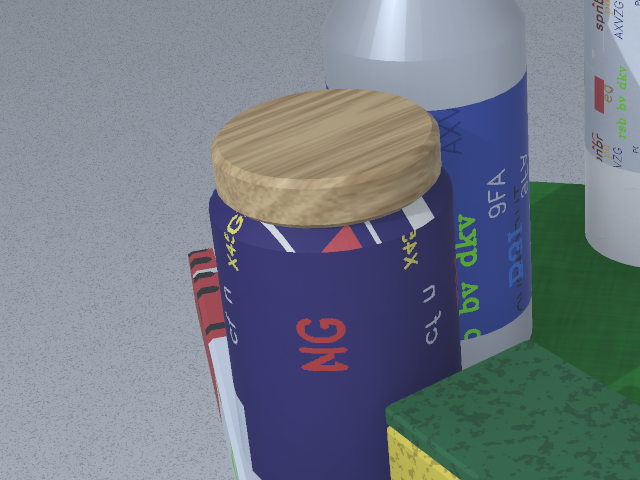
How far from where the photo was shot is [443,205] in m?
0.413

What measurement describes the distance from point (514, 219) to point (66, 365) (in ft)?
4.294

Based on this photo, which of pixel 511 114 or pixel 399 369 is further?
pixel 511 114

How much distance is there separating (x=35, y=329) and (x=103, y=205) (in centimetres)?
33.5

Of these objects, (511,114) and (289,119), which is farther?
(511,114)

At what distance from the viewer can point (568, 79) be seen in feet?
7.729

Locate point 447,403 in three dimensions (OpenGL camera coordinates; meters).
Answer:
(0.037, -0.047, -0.417)

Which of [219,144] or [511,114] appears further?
[511,114]

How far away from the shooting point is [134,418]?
1.622 metres

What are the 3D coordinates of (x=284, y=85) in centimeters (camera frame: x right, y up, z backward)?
(-6.0, 25.9, -244.2)

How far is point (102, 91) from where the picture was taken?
2491 mm

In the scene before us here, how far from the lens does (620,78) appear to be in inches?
20.63

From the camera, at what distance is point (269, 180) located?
0.395 m

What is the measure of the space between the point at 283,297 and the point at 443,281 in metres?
0.048

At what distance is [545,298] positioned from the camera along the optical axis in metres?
0.542

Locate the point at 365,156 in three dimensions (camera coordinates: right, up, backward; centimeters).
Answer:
(1.3, 2.3, -40.1)

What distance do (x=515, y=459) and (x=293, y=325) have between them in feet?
0.236

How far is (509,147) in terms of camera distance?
47.1 cm

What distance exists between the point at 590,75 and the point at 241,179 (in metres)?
0.191

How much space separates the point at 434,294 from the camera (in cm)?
41.8

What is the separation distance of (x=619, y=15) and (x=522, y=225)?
8.6cm
